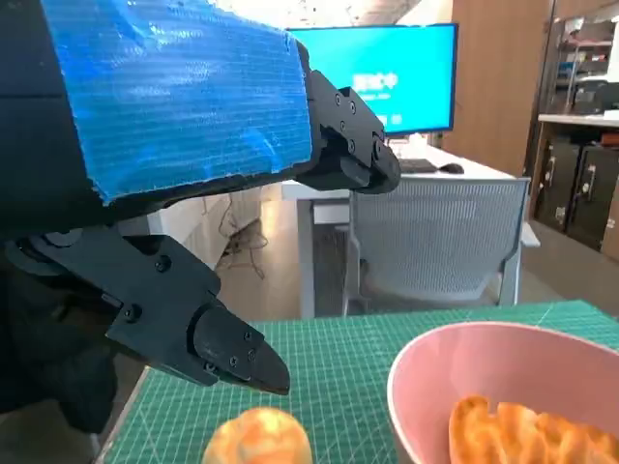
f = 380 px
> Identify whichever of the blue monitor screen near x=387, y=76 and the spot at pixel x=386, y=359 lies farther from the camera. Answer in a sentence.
Between the spot at pixel x=386, y=359 and the blue monitor screen near x=387, y=76, the one that lies farther from the camera is the blue monitor screen near x=387, y=76.
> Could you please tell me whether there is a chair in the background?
Yes, there is a chair in front of the desk in the background.
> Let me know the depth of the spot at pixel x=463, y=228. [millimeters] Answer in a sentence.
By my estimate, the spot at pixel x=463, y=228 is 1024mm from the camera.
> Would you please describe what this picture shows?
A black robotic gripper with blue tape on it is above a green gridded mat that holds a golden bread-like item and a pink container with more golden food, with a desk, chair and lit screen in the background.
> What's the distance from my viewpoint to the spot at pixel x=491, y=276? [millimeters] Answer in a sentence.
The z-distance from the camera to the spot at pixel x=491, y=276 is 1056mm.
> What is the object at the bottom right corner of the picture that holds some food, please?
A pink bowl
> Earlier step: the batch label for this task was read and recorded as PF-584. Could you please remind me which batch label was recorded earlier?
The batch label recorded earlier was PF-584.
